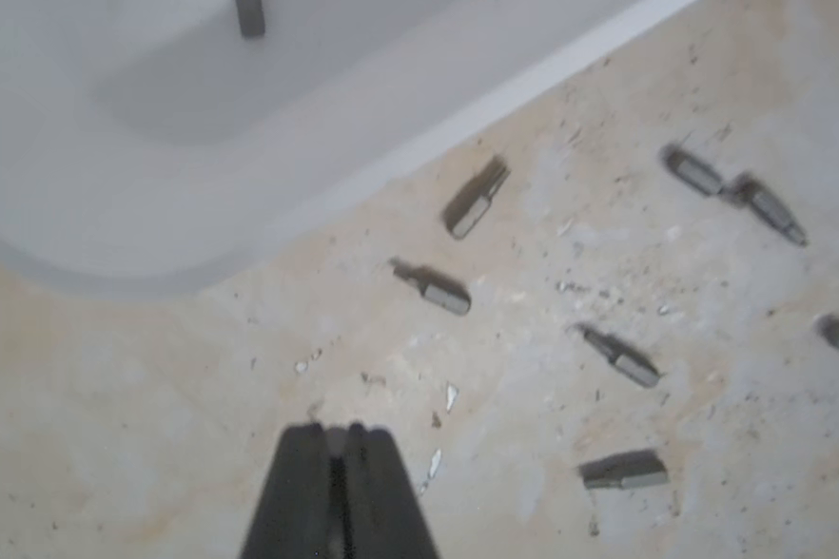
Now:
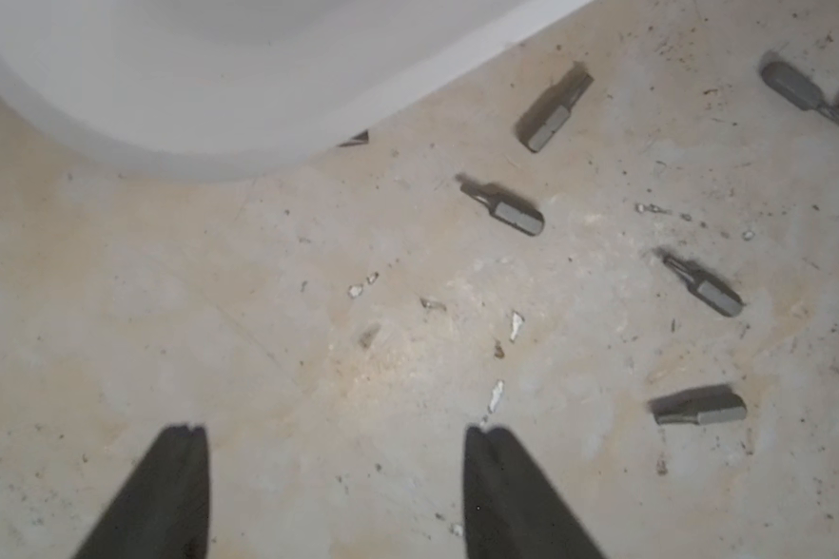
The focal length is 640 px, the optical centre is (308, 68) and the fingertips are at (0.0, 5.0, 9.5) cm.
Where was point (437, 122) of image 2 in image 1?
[370, 211]
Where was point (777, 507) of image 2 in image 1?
out of view
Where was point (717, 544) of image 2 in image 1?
out of view
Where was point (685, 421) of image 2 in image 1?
[611, 485]
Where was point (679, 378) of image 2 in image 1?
[605, 445]
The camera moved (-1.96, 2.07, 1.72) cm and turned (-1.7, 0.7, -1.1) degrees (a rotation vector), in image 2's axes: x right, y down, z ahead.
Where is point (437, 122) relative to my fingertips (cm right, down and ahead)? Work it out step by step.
Match in image 1: (370, 211)
Lens distortion: small
With the camera's turn undone = (370, 211) rotated by (1.7, -0.7, 1.1) degrees = (359, 192)
Parallax in x = 359 - 437 = -78 px
Pixels from centre = 359 - 308 = 51 px
Depth = (focal length * move right - pixels from centre * move ahead) / parallax = (640 * (-1.96) - 51 * 1.72) / (-78) = (-1254.4 - 87.72) / (-78) = -1342.12 / (-78) = 17.2 cm
Right of the camera ~ 3.5 cm
Down from the camera ~ 1.3 cm
Offset = (right, down, depth) - fingertips = (3.5, 1.3, 17.2) - (0.0, 5.0, 9.5) = (3.5, -3.7, 7.7) cm
Between the fingers? no
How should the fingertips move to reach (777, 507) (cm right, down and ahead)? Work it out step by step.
Match in image 1: out of view, so can't triangulate
Depth ~ 18.9 cm
Right of the camera ~ 13.9 cm
Down from the camera ~ 12.1 cm
Offset = (right, down, depth) - fingertips = (13.9, 12.1, 18.9) - (0.0, 5.0, 9.5) = (13.9, 7.1, 9.4) cm
Between the fingers? no
